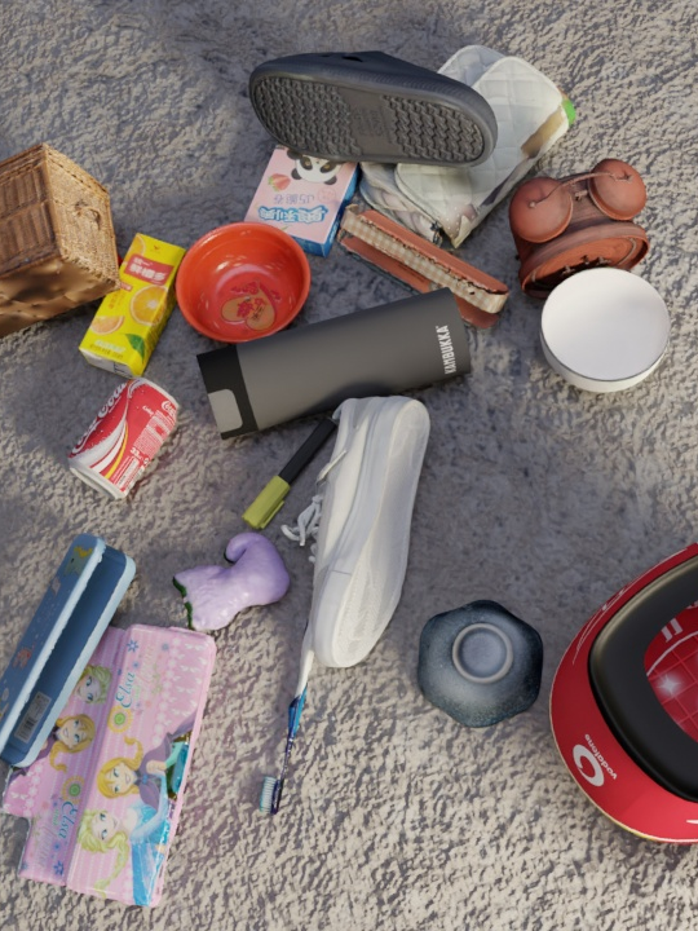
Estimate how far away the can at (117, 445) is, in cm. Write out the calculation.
Edges: (161, 386), (90, 485)
True size parallel to the image plane ≈ 11.3 cm
Size in pixels = sqrt((161 - 90)^2 + (485 - 386)^2) = 122 px
Focal length ≈ 1190 px
Distance from the camera = focal length * true size / size in pixels = 1190 * 11.3 / 122 = 110.2 cm
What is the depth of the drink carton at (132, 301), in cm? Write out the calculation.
Edges: (165, 241), (105, 370)
True size parallel to the image plane ≈ 13.9 cm
Size in pixels = sqrt((165 - 105)^2 + (370 - 241)^2) = 142 px
Distance from the camera = focal length * true size / size in pixels = 1190 * 13.9 / 142 = 116.5 cm
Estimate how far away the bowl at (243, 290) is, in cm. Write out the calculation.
Edges: (176, 281), (311, 281)
True size parallel to the image plane ≈ 13.1 cm
Size in pixels = 311 - 176 = 135 px
Distance from the camera = focal length * true size / size in pixels = 1190 * 13.1 / 135 = 115.5 cm
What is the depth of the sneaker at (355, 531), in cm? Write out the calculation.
Edges: (377, 397), (331, 668)
True size parallel to the image plane ≈ 24.1 cm
Size in pixels = sqrt((377 - 331)^2 + (668 - 397)^2) = 275 px
Distance from the camera = focal length * true size / size in pixels = 1190 * 24.1 / 275 = 104.3 cm
